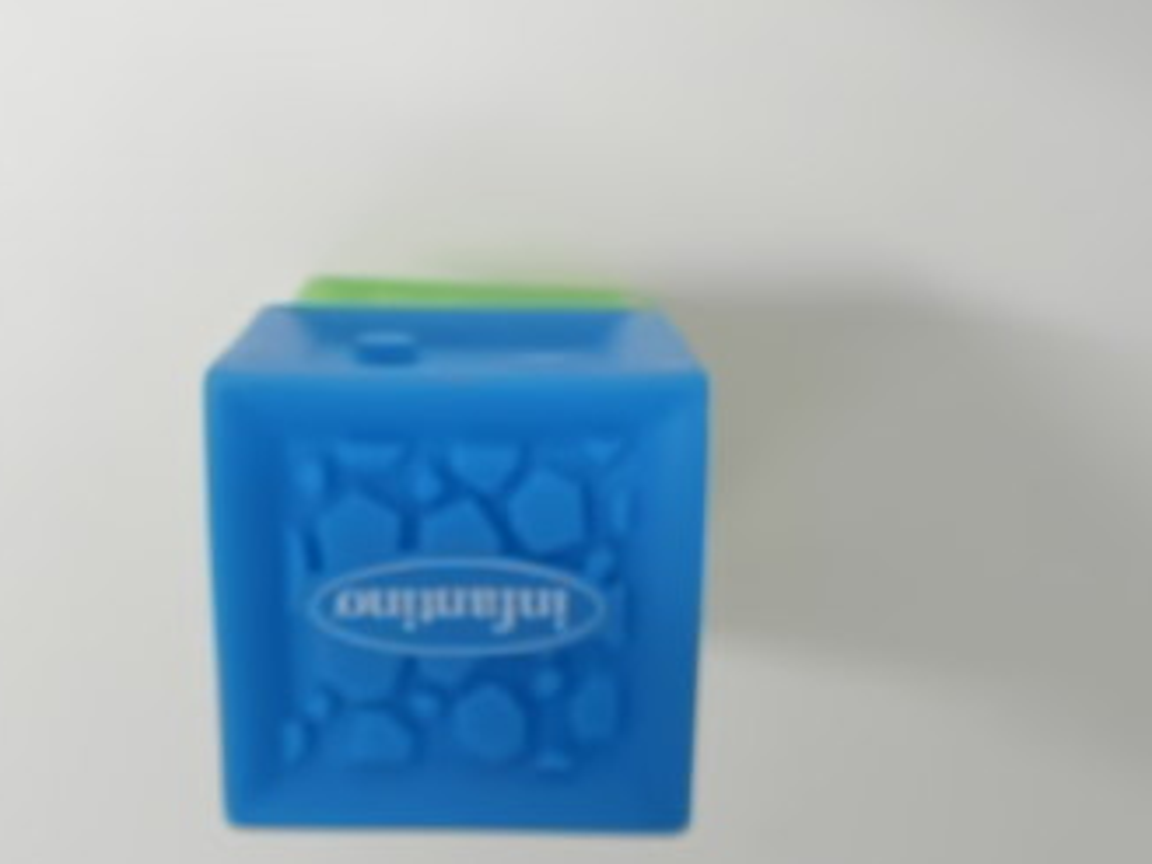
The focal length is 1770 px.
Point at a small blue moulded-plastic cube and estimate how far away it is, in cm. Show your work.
Position in the image: (456, 470)
Edges: (215, 551), (702, 560)
Span in pixels = √((702 − 215)² + (560 − 551)²) = 487 px
Real span ≈ 5.3 cm
Distance from the camera = focal length × real span ÷ span in pixels = 1770 × 5.3 ÷ 487 = 19.3 cm
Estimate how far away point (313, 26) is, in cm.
27.4
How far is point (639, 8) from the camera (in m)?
0.273
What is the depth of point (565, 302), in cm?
27.8
